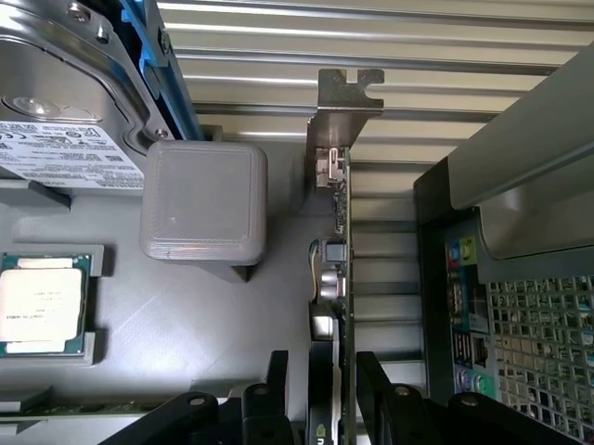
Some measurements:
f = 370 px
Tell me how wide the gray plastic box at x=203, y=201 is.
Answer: 2.8 centimeters.
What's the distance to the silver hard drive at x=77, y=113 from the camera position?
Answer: 11.9 centimeters.
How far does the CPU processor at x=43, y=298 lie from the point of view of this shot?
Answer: 19.2 centimeters.
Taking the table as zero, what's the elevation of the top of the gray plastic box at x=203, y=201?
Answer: 14.3 centimeters.
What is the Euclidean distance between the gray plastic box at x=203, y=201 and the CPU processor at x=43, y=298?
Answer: 16.4 centimeters.
